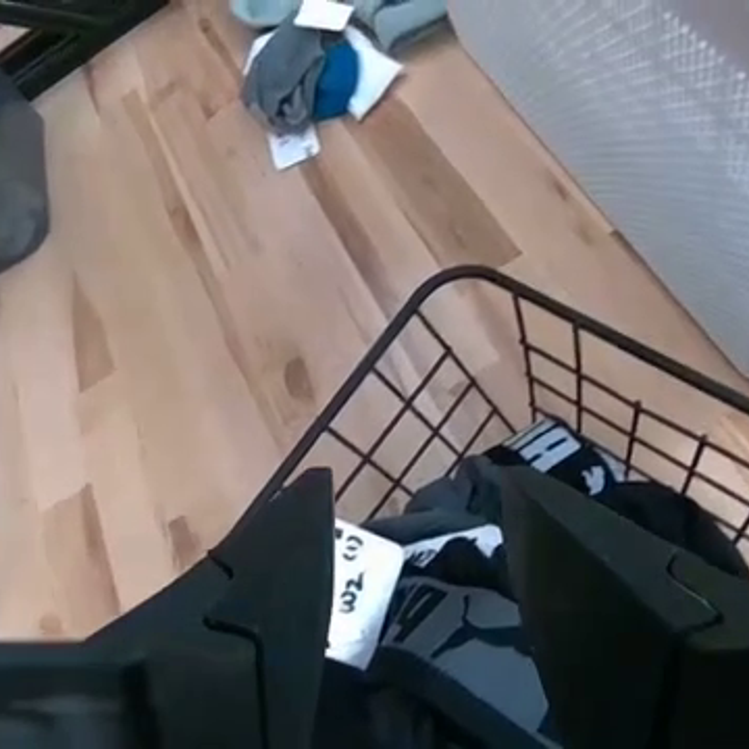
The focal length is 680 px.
**What direction, left or right, puts the gripper in line with the white tag at (367, 558)?**
left

**wrist cam: the white tag at (367, 558) above or below the jaws' center line, how far
Use m. Use signs: + is down.**
0.09

**Compute the distance along the gripper's forward axis from the finger tips to the white tag at (367, 558). Use m.**
0.11

